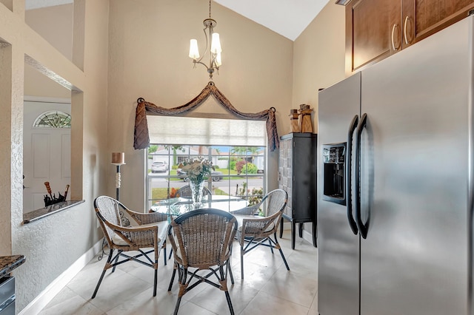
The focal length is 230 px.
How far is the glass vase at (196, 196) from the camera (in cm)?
285.9
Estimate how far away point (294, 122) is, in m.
3.740
